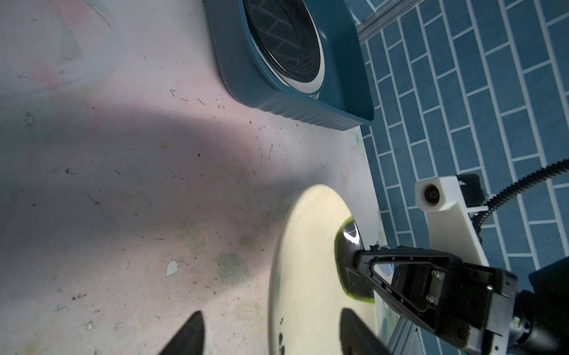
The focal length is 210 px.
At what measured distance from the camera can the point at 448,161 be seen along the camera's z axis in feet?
1.798

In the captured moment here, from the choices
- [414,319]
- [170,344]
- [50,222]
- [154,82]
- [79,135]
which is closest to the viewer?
[170,344]

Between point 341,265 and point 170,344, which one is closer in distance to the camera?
point 170,344

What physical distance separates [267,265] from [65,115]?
8.73 inches

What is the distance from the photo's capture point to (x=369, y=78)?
2.157ft

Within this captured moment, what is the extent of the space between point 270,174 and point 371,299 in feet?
0.585

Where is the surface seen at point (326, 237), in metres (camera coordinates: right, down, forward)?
(0.034, 0.047, 0.171)

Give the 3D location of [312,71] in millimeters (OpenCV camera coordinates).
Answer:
(39, -143, 324)

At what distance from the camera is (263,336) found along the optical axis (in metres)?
0.219

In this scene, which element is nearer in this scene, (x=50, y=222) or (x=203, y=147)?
(x=50, y=222)

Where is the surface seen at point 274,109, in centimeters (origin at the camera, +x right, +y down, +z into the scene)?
(-1.5, -8.4, 29.2)

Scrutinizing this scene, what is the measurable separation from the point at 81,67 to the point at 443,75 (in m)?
0.676

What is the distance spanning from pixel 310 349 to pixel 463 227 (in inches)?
6.54

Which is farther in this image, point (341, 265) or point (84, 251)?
point (341, 265)

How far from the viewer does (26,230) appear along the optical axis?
4.54 inches

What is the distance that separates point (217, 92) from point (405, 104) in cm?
53.9

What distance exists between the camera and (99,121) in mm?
160

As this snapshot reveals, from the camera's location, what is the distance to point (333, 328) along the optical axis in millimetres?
162

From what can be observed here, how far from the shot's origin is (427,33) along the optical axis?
22.33 inches

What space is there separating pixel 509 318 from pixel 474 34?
58.5cm

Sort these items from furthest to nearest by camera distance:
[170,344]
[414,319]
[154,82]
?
[154,82]
[414,319]
[170,344]

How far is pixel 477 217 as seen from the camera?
0.197m

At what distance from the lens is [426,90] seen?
0.571 meters
